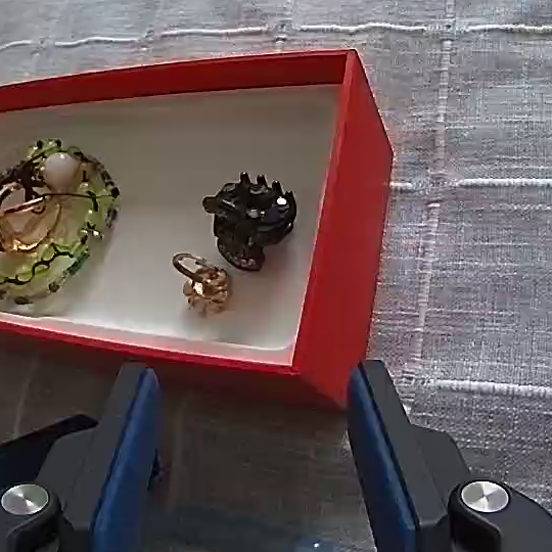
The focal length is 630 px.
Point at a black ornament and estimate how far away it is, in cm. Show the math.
Position in the image: (254, 217)
Opposite edges: (219, 249), (277, 181)
Size in the image = √((277 − 219)² + (249 − 181)²) = 89 px
Real size ≈ 2.5 cm
Distance from the camera = focal length × real size ÷ size in the image = 630 × 2.5 ÷ 89 = 17.7 cm
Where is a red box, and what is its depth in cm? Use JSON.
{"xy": [175, 130], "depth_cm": 20.4}
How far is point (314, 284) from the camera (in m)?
0.14
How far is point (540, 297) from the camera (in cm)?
17.9
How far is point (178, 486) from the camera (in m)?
0.19
